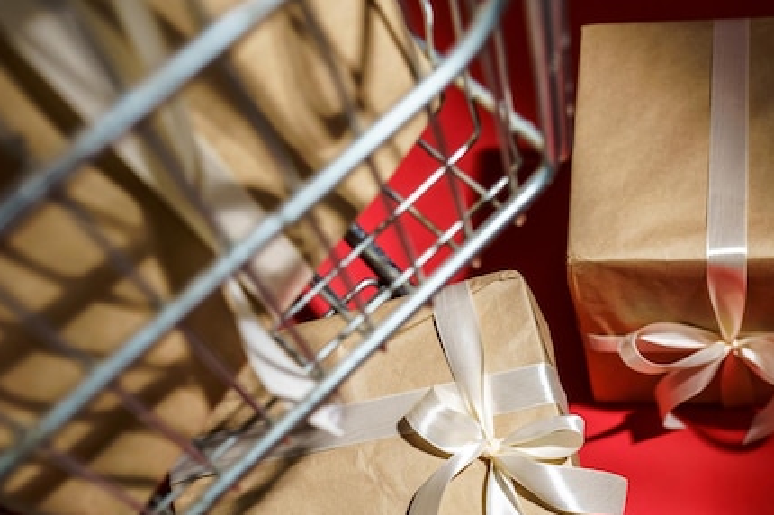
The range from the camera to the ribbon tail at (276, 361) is 30.2 in.
